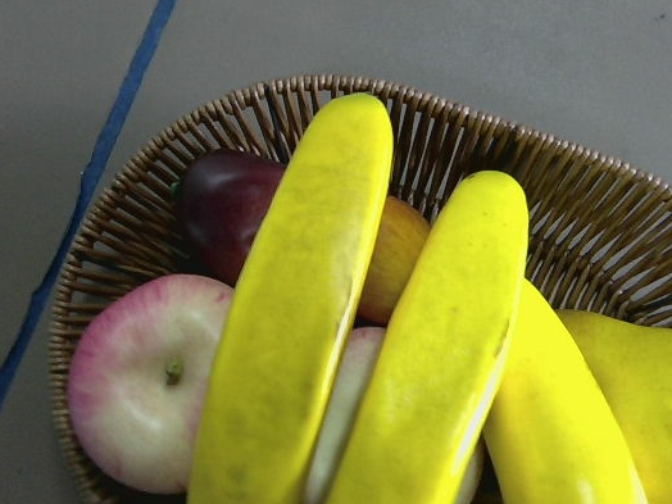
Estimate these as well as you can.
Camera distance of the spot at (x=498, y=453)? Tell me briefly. The camera depth at the spot at (x=498, y=453) is 7.6 inches.
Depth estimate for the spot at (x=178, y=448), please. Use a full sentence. Measured from the camera, the spot at (x=178, y=448) is 8.1 inches away.
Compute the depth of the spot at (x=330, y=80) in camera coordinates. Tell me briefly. The camera depth at the spot at (x=330, y=80) is 10.0 inches.
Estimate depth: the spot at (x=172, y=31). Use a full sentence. In camera coordinates, the spot at (x=172, y=31) has a depth of 12.3 inches.
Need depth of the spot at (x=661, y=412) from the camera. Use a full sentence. Looking through the camera, the spot at (x=661, y=412) is about 8.0 inches away.
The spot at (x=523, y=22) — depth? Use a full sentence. The camera sees the spot at (x=523, y=22) at a depth of 11.8 inches.
